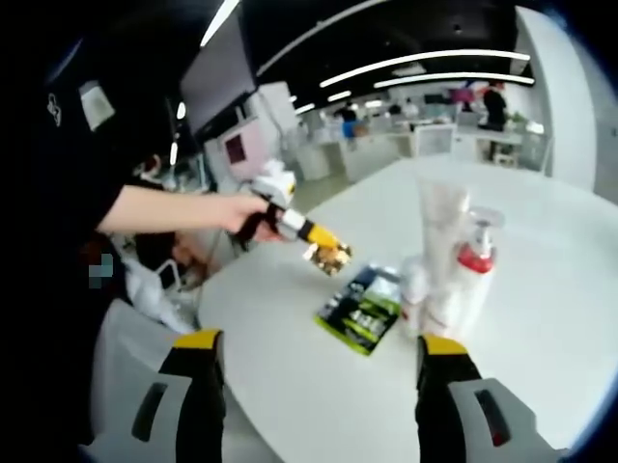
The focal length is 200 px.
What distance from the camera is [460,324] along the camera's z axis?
7.26 inches

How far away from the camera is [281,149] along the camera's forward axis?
3.812 meters

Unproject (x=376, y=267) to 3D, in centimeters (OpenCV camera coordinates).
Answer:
(10.2, 4.9, 36.9)

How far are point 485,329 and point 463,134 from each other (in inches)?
91.19

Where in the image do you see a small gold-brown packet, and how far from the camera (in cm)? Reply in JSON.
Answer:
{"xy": [328, 256], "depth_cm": 33.3}

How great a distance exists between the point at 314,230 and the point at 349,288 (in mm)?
116

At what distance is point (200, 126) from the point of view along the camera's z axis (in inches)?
26.49

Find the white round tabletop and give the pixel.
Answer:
(541, 289)

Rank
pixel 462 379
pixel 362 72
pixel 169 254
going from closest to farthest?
pixel 462 379 < pixel 169 254 < pixel 362 72

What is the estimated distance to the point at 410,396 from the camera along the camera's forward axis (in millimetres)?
164

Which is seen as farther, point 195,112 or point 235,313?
point 195,112

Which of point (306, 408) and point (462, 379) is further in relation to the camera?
point (306, 408)

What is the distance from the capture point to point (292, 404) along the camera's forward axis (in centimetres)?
19.3

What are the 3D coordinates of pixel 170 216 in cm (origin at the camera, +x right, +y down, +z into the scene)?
(-23.7, -4.0, 25.7)

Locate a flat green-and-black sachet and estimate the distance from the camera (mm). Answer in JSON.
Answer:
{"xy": [361, 310], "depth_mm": 294}

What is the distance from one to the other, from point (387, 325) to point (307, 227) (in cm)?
19.2

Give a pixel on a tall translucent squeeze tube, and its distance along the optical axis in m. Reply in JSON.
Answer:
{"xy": [439, 231], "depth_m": 0.188}

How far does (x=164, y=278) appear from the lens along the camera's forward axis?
1.194m

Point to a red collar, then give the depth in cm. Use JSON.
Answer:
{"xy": [479, 264], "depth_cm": 14.7}

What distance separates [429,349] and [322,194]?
297.0 cm

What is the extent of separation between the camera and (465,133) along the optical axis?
5.359ft

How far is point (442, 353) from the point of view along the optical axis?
75mm
